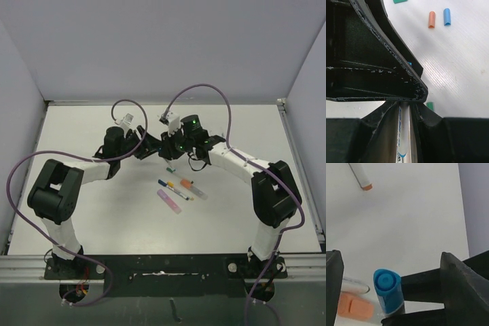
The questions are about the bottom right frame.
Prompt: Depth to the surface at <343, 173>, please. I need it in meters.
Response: Measured from the camera, the surface at <343, 173> is 0.30 m away.

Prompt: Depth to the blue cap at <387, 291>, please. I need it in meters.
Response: Measured from the camera, the blue cap at <387, 291> is 0.13 m away.

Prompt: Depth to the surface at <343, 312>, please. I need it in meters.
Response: Measured from the camera, the surface at <343, 312> is 0.29 m away.

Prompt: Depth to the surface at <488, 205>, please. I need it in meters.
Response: Measured from the camera, the surface at <488, 205> is 0.72 m away.

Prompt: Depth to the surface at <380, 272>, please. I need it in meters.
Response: Measured from the camera, the surface at <380, 272> is 0.13 m away.

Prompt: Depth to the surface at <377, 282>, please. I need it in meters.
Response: Measured from the camera, the surface at <377, 282> is 0.13 m away.

